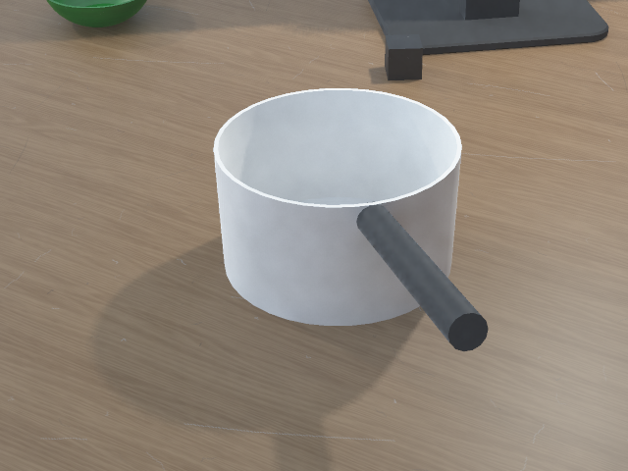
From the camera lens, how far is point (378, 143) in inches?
36.96

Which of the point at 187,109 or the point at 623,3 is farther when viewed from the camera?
the point at 623,3

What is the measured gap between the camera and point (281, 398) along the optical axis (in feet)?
2.54

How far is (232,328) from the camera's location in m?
0.84

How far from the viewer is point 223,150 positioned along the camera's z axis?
874mm

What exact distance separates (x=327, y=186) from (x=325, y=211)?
182 millimetres

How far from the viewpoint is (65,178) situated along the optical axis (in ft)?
3.31

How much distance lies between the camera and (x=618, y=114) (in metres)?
1.09

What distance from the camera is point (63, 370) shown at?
0.80 m

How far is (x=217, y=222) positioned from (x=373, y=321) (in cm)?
17.3

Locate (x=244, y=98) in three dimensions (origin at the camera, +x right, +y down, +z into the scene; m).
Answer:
(-0.063, -0.124, 1.125)

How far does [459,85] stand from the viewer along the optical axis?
3.744 ft

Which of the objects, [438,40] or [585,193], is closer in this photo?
[585,193]

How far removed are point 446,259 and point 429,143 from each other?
9.4cm

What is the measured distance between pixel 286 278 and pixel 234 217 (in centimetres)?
5.4

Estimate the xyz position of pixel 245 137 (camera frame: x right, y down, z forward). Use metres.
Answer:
(-0.050, -0.071, 0.906)

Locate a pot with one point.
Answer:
(334, 241)

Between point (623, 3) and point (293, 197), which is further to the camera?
point (623, 3)
